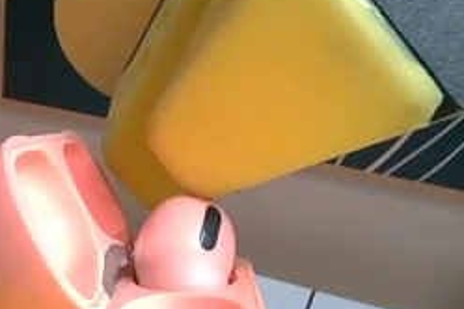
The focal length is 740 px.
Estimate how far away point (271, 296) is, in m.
0.715
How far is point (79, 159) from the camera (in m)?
0.100
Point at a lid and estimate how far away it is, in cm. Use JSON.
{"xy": [28, 231], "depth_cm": 7.1}
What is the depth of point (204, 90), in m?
0.108
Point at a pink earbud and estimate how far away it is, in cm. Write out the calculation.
Position in the image: (185, 250)
Edge pixels: (135, 243), (235, 243)
Size in the image = 235 − 135 = 100 px
Actual size ≈ 1.4 cm
Depth = focal length × actual size / size in the image = 740 × 1.4 / 100 = 10.4 cm
